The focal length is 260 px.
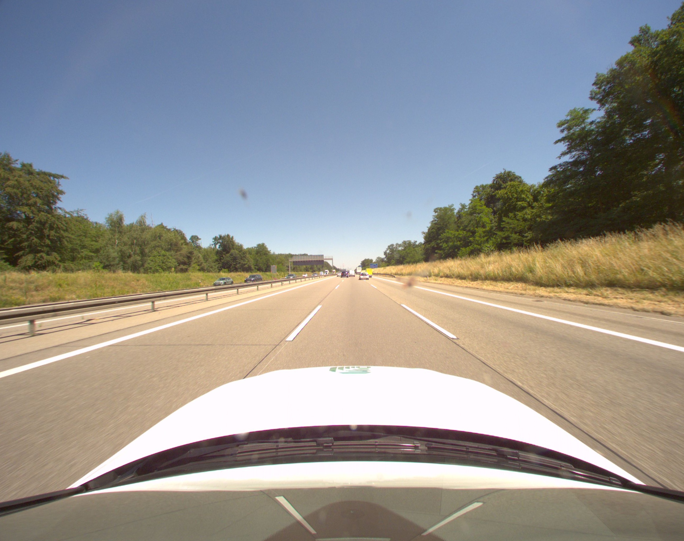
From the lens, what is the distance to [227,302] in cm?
1327

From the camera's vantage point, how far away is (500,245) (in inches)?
1771

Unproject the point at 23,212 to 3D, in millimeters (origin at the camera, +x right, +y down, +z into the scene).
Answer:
(-48593, -8369, 38447)

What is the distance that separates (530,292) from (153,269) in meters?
60.2

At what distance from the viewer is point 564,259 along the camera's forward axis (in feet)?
52.4

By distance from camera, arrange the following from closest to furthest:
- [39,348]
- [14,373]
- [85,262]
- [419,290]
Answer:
[14,373] < [39,348] < [419,290] < [85,262]

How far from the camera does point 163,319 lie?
8.54m

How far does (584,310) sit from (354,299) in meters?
9.40

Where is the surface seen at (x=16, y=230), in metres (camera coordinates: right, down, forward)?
(-51.17, -5.90, 39.63)

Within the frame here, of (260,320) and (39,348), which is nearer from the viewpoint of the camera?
(39,348)

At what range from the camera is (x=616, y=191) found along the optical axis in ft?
88.4

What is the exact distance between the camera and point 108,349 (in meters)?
5.09

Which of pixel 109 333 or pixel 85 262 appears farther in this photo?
pixel 85 262

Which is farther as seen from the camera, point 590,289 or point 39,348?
point 590,289

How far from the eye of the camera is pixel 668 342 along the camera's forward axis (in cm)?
530

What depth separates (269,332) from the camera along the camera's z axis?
643cm

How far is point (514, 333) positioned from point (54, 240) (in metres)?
61.0

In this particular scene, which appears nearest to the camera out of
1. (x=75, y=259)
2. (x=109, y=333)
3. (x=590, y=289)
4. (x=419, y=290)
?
(x=109, y=333)

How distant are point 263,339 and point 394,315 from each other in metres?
4.41

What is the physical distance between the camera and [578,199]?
28145 millimetres

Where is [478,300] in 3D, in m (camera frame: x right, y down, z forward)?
(6.35, 1.51, 12.39)

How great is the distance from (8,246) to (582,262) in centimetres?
7278

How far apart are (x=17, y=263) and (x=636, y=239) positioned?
76.7 m
